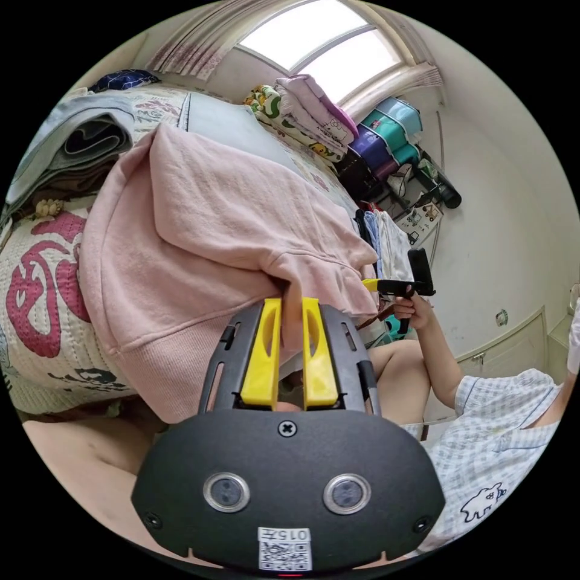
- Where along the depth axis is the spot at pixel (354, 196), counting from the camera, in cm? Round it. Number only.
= 206
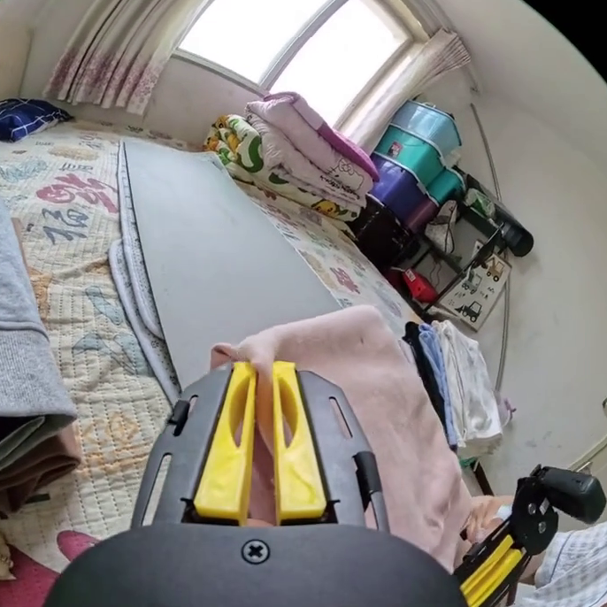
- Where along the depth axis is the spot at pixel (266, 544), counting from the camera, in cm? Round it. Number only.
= 4
